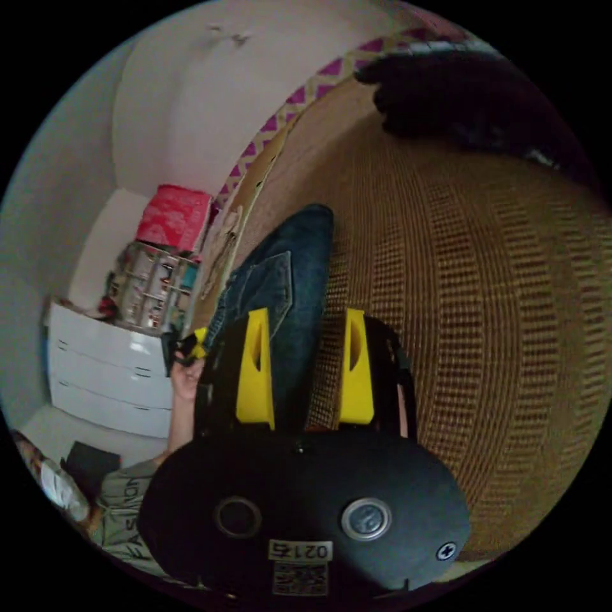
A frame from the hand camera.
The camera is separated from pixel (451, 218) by 121 mm.
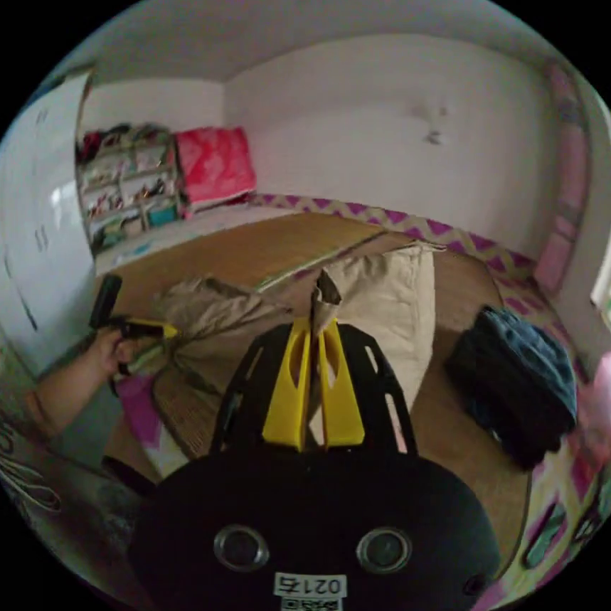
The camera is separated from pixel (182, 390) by 379 mm.
